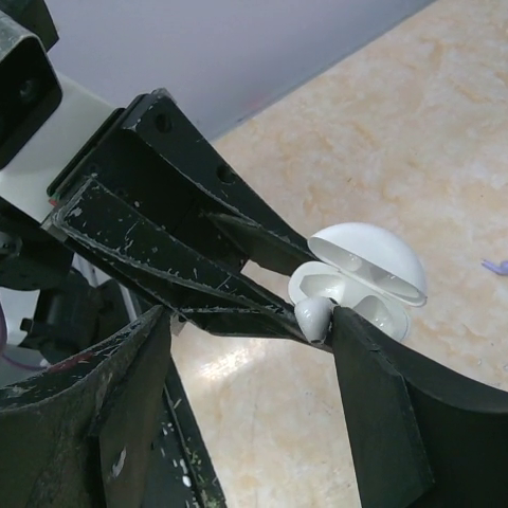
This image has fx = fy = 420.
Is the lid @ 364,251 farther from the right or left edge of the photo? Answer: left
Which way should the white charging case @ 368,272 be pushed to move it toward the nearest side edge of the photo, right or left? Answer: right
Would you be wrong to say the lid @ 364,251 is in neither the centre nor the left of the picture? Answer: no
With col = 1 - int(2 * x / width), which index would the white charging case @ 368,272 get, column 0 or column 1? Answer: column 0
